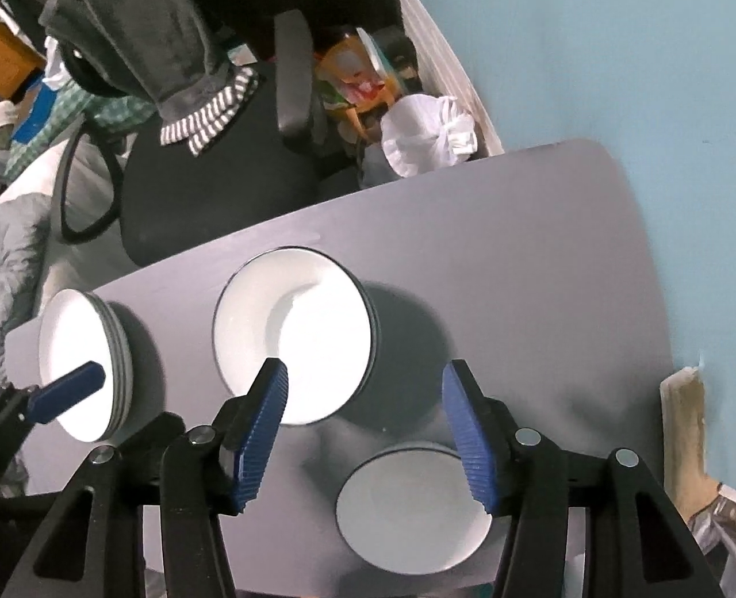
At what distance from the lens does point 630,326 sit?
233 millimetres

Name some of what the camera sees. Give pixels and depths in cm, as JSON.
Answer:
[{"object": "lone small bowl", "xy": [414, 506], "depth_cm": 20.6}, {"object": "table", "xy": [524, 229], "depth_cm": 25.8}]

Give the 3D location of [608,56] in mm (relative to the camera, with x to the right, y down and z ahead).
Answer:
(195, -190, 184)

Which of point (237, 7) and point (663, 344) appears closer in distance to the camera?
point (663, 344)

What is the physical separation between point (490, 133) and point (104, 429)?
711 mm

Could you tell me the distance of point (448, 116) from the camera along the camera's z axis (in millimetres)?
573

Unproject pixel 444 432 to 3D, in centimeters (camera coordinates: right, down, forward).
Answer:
(5.9, 10.4, 25.8)

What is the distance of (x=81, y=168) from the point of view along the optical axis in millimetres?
816

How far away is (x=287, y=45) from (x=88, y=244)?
89.9cm

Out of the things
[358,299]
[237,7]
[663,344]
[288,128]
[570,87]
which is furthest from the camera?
[237,7]

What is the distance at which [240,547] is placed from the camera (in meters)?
0.278

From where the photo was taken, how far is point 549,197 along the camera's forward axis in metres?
0.255

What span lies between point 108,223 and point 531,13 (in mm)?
815

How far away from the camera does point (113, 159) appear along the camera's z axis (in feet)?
1.976

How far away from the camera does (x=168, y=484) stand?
6.2 cm

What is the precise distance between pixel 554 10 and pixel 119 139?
163.3cm

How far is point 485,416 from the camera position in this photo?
9.1 cm

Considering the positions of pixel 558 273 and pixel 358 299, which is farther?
pixel 558 273
